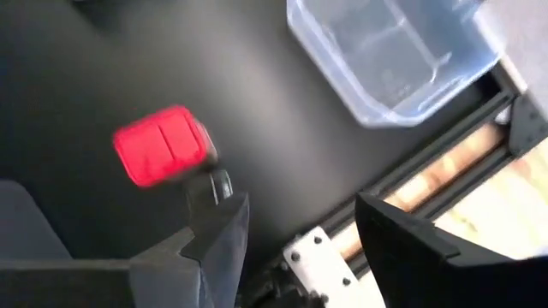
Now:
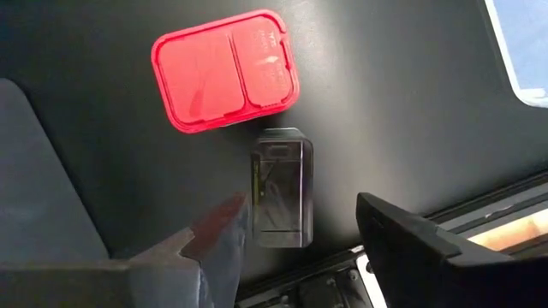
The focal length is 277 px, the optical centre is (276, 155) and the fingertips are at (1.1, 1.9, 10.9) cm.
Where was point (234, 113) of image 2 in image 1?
[168, 167]
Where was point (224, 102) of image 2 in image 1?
[161, 161]
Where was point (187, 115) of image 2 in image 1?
[140, 175]
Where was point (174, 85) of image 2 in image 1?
[130, 157]
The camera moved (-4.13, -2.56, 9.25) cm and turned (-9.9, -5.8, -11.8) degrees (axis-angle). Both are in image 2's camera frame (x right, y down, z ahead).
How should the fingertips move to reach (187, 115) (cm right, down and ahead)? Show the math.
In image 1: (140, 175)
Lens distortion: small, but the shift is too small to rely on once the turn is undone
Depth by eye ≈ 13.0 cm
Right of the camera = (x - centre x) × depth / focal length = (187 - 276) × 13.0 / 277 = -4.2 cm
Down from the camera = (y - centre y) × depth / focal length = (115 - 155) × 13.0 / 277 = -1.9 cm
From the fingertips = (right, down, depth) - fingertips = (-4.2, -1.9, 13.0) - (1.1, 1.9, 10.9) = (-5.3, -3.8, 2.1) cm
Would closing now pinch that exact spot? no
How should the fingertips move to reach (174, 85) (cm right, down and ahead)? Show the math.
In image 1: (130, 157)
Lens distortion: small
Corrected for the turn = (130, 157) rotated by (9.9, 5.8, 11.8) degrees = (169, 83)
Disparity in x = 169 - 174 = -5 px, too small to triangulate
Depth by eye ≈ 12.9 cm
Right of the camera = (x - centre x) × depth / focal length = (174 - 276) × 12.9 / 277 = -4.8 cm
Down from the camera = (y - centre y) × depth / focal length = (85 - 155) × 12.9 / 277 = -3.3 cm
From the fingertips = (right, down, depth) - fingertips = (-4.8, -3.3, 12.9) - (1.1, 1.9, 10.9) = (-5.9, -5.2, 2.0) cm
Would closing now pinch that exact spot? no
